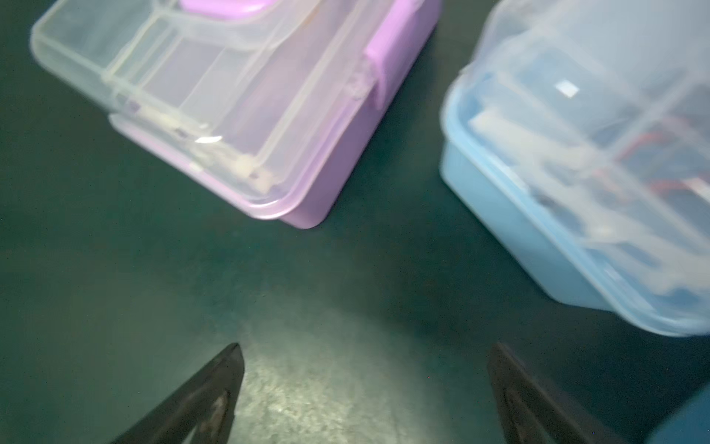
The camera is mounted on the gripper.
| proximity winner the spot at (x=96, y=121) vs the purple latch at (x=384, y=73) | the purple latch at (x=384, y=73) |
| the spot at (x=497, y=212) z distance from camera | 17.5 cm |
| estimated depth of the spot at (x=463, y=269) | 19.8 cm |
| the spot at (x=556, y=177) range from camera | 12.0 cm |
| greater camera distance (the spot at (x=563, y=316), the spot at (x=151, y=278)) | the spot at (x=151, y=278) |
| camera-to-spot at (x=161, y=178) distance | 25.5 cm |
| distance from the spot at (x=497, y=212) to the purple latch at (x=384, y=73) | 11.8 cm |
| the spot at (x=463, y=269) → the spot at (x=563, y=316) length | 7.5 cm |
